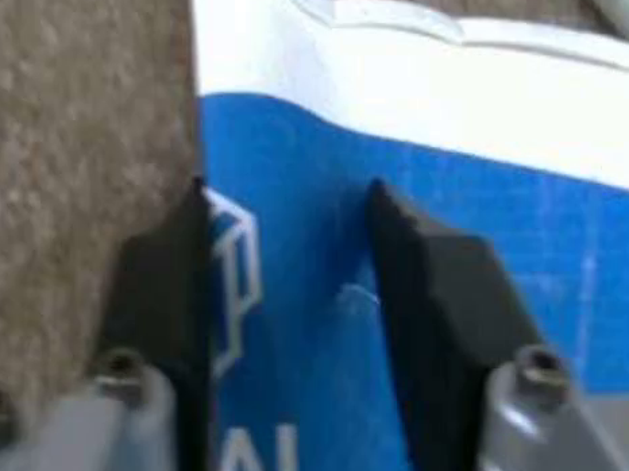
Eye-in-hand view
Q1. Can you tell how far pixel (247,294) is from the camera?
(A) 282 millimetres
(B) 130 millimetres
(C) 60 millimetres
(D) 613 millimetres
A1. B

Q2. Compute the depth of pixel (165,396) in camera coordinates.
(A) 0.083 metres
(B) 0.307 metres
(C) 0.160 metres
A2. A

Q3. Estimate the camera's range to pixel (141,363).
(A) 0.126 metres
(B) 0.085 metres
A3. B

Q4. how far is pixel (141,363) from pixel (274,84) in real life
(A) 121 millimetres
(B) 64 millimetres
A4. B

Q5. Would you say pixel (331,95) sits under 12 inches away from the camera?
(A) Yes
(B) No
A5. A

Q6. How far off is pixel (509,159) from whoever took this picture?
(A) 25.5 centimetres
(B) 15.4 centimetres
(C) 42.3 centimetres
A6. B

